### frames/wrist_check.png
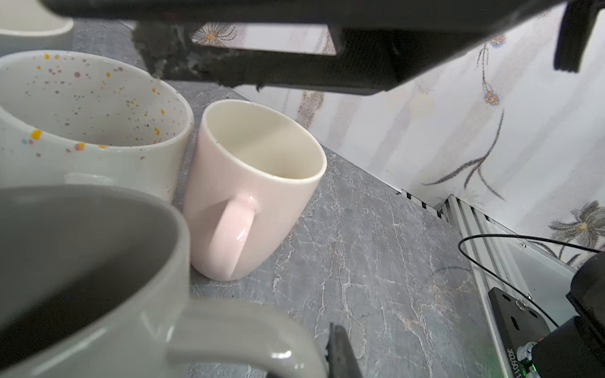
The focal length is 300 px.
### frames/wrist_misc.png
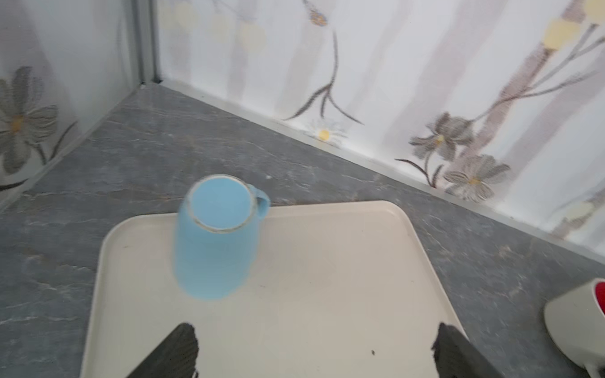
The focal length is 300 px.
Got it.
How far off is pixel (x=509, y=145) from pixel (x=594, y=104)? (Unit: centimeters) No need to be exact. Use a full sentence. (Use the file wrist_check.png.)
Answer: In the real scene, pixel (x=594, y=104) and pixel (x=509, y=145) are separated by 12 centimetres, point to point.
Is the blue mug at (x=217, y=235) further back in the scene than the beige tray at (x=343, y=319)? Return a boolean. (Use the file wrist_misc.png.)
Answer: false
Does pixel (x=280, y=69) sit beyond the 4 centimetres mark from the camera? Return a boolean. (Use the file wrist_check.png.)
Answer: true
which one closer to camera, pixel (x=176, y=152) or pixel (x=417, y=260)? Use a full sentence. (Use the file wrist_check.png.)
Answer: Pixel (x=176, y=152) and pixel (x=417, y=260) differ in depth, and the closer of them is pixel (x=176, y=152).
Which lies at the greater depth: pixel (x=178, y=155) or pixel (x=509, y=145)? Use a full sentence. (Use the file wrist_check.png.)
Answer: Comparing pixel (x=178, y=155) with pixel (x=509, y=145), the object at greater depth is pixel (x=509, y=145).
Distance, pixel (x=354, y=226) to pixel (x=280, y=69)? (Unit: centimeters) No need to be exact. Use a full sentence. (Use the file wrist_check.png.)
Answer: Pixel (x=354, y=226) and pixel (x=280, y=69) are 26 centimetres apart.
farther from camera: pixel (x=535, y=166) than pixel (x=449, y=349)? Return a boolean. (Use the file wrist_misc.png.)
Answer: true
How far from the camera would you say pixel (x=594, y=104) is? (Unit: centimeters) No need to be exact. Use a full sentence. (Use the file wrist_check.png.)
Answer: The distance between the camera and pixel (x=594, y=104) comes out to 42 centimetres.
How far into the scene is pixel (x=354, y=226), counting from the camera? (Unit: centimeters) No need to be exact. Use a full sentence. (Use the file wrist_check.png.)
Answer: Along the camera's viewing axis, pixel (x=354, y=226) is 33 centimetres out.
